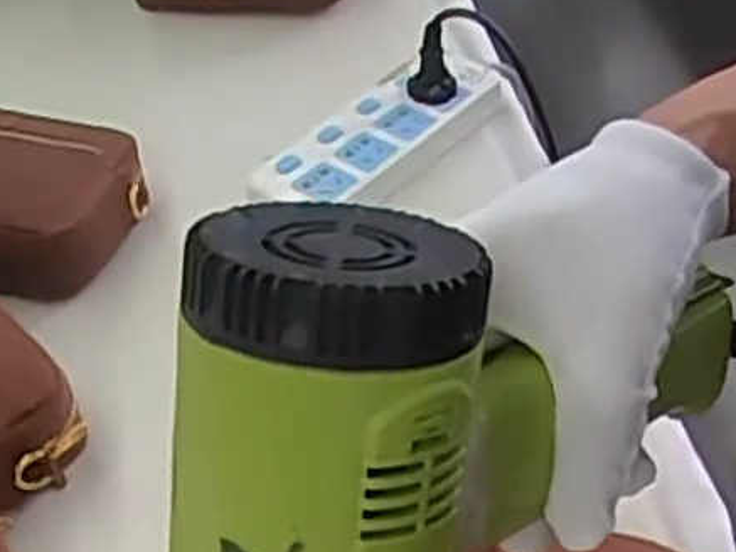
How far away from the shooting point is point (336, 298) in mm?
234

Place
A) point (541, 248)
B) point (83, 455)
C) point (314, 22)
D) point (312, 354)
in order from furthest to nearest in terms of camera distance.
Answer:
point (314, 22) → point (83, 455) → point (541, 248) → point (312, 354)

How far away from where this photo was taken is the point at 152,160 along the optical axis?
3.309 feet

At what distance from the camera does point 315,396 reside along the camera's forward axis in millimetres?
239

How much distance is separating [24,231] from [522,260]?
0.438 meters

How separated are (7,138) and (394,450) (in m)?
0.568

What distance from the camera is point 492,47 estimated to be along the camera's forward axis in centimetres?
82.9

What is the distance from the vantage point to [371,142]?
0.775 m

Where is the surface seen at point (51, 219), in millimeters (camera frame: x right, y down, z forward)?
(-189, -34, 689)

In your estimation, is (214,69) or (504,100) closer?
(504,100)

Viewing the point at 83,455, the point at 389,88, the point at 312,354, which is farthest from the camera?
the point at 389,88

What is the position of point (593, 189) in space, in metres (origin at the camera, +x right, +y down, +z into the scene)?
(0.064, -0.024, 0.332)

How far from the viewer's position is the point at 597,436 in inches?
12.17

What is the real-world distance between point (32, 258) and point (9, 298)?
35 millimetres

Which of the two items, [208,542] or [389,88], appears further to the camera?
[389,88]

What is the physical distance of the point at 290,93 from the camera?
38.45 inches

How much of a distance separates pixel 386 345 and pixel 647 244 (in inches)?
4.40

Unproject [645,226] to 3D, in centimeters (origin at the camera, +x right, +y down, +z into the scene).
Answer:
(7.6, -1.4, 32.3)

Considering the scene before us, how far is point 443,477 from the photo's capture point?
0.845ft

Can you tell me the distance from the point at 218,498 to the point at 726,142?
19.3 cm

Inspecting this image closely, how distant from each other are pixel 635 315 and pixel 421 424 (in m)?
0.089

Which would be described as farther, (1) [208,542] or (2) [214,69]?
(2) [214,69]

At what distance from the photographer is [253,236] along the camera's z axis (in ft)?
0.868
